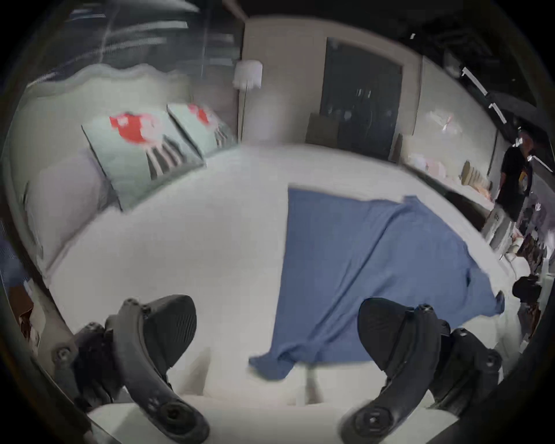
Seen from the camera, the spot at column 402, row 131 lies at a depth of 85.9 in.
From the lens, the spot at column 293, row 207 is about 15.8 in away.
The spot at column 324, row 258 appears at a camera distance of 10.7 in.
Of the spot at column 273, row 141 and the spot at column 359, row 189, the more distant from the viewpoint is the spot at column 273, row 141.
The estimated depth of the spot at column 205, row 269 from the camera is 9.1 in.
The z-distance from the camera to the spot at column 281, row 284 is 8.9 in.
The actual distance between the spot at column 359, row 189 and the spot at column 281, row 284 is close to 19.4 in.
